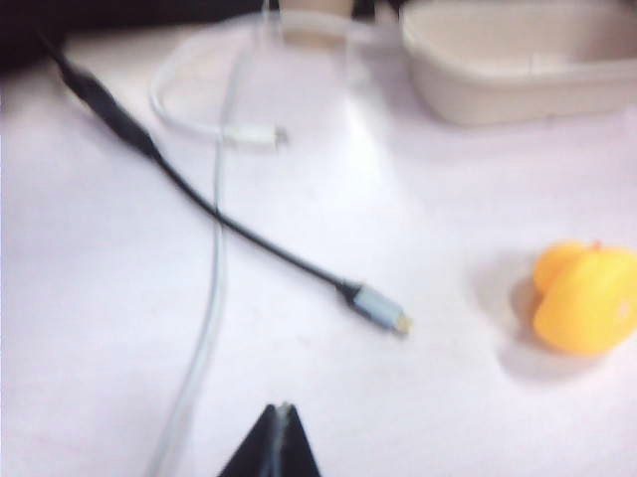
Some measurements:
Which is farther away in this picture, the point at (346, 138) or the point at (542, 282)? The point at (346, 138), it's more distant.
How far back from the lens is the point at (52, 64)? Roughly 33.0 cm.
Report the point-to-point distance between the point at (52, 64) and the point at (443, 363). Best guess: 33.8 cm.
Taking the point at (551, 394) as the closer one, how much farther is the point at (71, 28)? About 16.8 cm.
hey which is further back, the point at (285, 81) or the point at (443, 363) I think the point at (285, 81).
Between the point at (542, 282) and the point at (551, 394), what's the distance? 4.7 cm or so.
What is the distance between the point at (71, 28) and the point at (346, 138), measured point to point? Roughly 23.9 cm in a straight line.
